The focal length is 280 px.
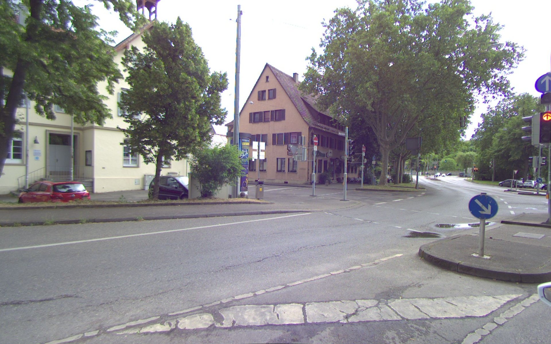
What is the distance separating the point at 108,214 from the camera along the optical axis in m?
7.98

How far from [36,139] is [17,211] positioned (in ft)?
51.8

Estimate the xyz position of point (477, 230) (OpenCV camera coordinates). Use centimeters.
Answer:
(553, 148, 781)

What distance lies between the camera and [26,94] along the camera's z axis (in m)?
11.8

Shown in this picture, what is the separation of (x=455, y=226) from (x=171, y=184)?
13254 millimetres

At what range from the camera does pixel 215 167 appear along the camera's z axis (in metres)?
12.0

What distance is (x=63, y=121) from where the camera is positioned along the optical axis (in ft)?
68.5

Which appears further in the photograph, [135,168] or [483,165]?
[483,165]

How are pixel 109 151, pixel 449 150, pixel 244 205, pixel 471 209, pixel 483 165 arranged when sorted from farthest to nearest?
pixel 483 165 → pixel 449 150 → pixel 109 151 → pixel 244 205 → pixel 471 209

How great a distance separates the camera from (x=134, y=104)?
9.91m

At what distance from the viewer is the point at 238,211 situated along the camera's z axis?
962cm

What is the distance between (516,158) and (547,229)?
67.1 metres

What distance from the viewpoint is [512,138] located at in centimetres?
5784

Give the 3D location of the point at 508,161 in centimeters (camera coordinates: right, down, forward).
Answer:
(4897, -248, 5988)

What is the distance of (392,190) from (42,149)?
26.9 metres

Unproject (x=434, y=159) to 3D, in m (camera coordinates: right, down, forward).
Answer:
(43.47, -3.85, 78.22)

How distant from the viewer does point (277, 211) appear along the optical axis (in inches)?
404

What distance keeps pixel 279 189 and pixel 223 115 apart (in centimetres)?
1209

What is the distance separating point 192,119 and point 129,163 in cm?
1474

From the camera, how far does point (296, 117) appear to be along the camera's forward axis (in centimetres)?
3300

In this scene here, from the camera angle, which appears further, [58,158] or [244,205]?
[58,158]

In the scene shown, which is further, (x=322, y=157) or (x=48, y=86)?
(x=322, y=157)

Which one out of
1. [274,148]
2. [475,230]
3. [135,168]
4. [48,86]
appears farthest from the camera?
[274,148]
